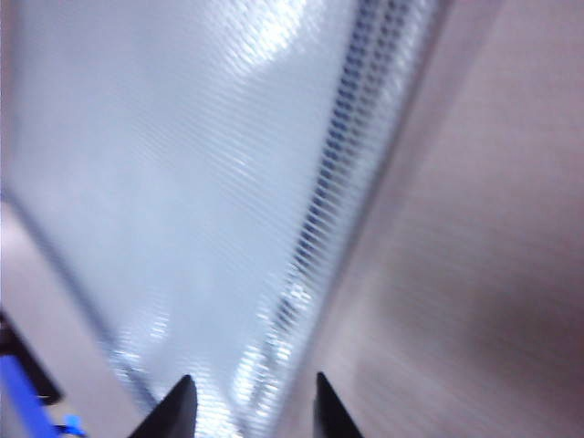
**Question:** Under 200 millimeters from the camera, the spot at pixel 415,108? True or false?
**Answer:** true

**Question:** Under 100 millimeters from the camera, the spot at pixel 97,376? True or false?
**Answer:** false

**Question:** Under 800 millimeters from the camera, the spot at pixel 4,279? True or false?
**Answer:** true

**Question:** Under 700 millimeters from the camera, the spot at pixel 53,90? True or false?
**Answer:** true

**Question:** Under 66 millimeters from the camera, the spot at pixel 515,201? True or false?
**Answer:** false

**Question:** Under 300 millimeters from the camera, the spot at pixel 170,22? True or false?
**Answer:** true

**Question:** Estimate the true distance between the spot at pixel 4,279 and the spot at pixel 426,318. In millimeters, please.
**Answer:** 445 millimeters

